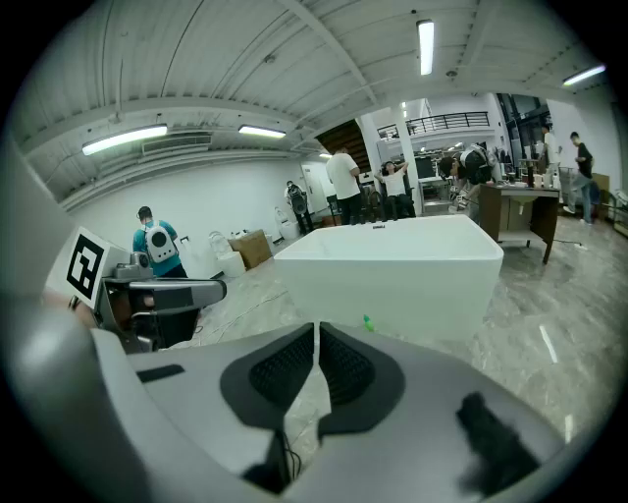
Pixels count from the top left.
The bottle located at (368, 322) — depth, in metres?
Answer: Roughly 0.817 metres
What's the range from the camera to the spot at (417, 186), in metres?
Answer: Roughly 2.688 metres
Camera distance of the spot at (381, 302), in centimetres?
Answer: Roughly 81.2 centimetres
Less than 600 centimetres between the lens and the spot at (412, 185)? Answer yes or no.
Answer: Yes
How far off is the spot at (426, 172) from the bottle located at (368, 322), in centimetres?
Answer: Roughly 359.3 centimetres
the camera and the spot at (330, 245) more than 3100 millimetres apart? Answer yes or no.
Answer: No
